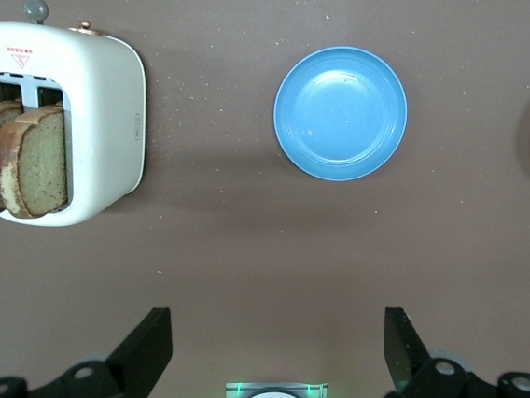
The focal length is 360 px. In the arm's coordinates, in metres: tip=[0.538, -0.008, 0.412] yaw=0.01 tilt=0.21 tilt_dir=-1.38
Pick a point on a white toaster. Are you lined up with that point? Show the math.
White toaster: at (84, 68)
Going straight down, the gripper lands at: (284, 141)
Gap right in the image: about -0.208 m
Gap up in the image: about 0.111 m
Image right, in the arm's axes = (cos(yaw), sin(yaw)) = (cos(0.01), sin(0.01)) = (1.000, 0.010)
Image up, in the arm's axes = (-sin(yaw), cos(yaw)) = (-0.010, 1.000)
Move = gap right * image right + gap up * image up = -0.208 * (1.000, 0.010) + 0.111 * (-0.010, 1.000) = (-0.209, 0.109) m
New position = tip + move = (0.538, -0.008) + (-0.209, 0.109) = (0.329, 0.101) m
Distance to move = sqrt((-0.209)^2 + 0.109^2) = 0.236 m
Lined up (within 0.02 m)? 0.236 >= 0.02, so no
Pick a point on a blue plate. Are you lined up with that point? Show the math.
Blue plate: at (341, 101)
Going straight down, the gripper lands at: (284, 141)
Gap right in the image: about 0.087 m
Gap up in the image: about 0.057 m
Image right, in the arm's axes = (cos(yaw), sin(yaw)) = (cos(0.01), sin(0.01)) = (1.000, 0.010)
Image up, in the arm's axes = (-sin(yaw), cos(yaw)) = (-0.010, 1.000)
Move = gap right * image right + gap up * image up = 0.087 * (1.000, 0.010) + 0.057 * (-0.010, 1.000) = (0.086, 0.058) m
New position = tip + move = (0.538, -0.008) + (0.086, 0.058) = (0.624, 0.050) m
Distance to move = sqrt(0.086^2 + 0.058^2) = 0.104 m
Lined up (within 0.02 m)? 0.104 >= 0.02, so no
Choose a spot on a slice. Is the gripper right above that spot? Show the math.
Slice: at (32, 140)
Going straight down, the gripper lands at: (284, 141)
Gap right in the image: about -0.238 m
Gap up in the image: about 0.046 m
Image right, in the arm's axes = (cos(yaw), sin(yaw)) = (cos(0.01), sin(0.01)) = (1.000, 0.010)
Image up, in the arm's axes = (-sin(yaw), cos(yaw)) = (-0.010, 1.000)
Move = gap right * image right + gap up * image up = -0.238 * (1.000, 0.010) + 0.046 * (-0.010, 1.000) = (-0.238, 0.044) m
New position = tip + move = (0.538, -0.008) + (-0.238, 0.044) = (0.300, 0.036) m
Distance to move = sqrt((-0.238)^2 + 0.044^2) = 0.242 m
Lined up (within 0.02 m)? 0.242 >= 0.02, so no
